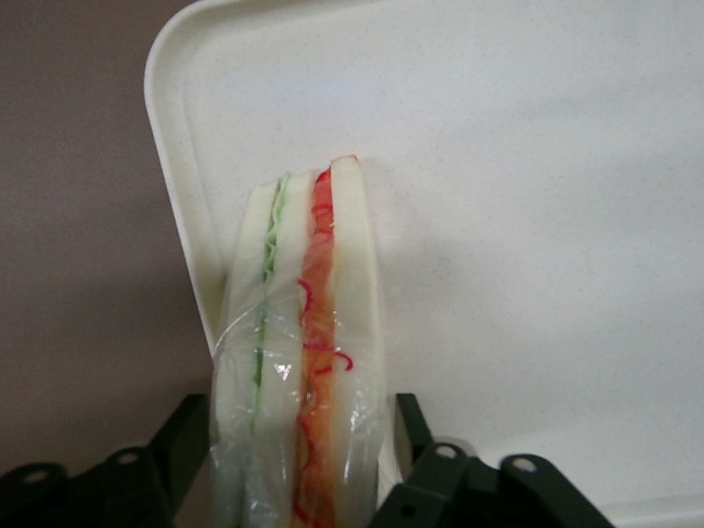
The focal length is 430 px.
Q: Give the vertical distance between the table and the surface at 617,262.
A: 0 mm
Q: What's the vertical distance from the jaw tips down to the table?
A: 40 mm
